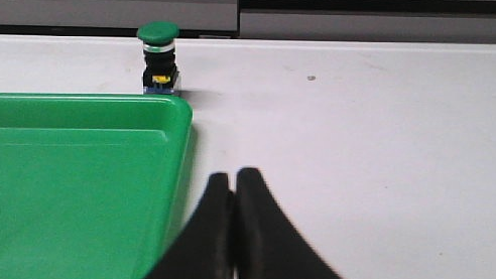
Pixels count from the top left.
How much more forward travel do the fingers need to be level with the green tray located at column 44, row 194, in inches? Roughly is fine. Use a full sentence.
Along where the gripper points, the separation between its tips and the green tray located at column 44, row 194 is 9 inches.
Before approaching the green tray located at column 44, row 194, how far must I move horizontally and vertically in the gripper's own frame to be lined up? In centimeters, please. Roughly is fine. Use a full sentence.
The sideways and vertical offset from the gripper's axis to the green tray located at column 44, row 194 is 14 centimeters left and 14 centimeters down.
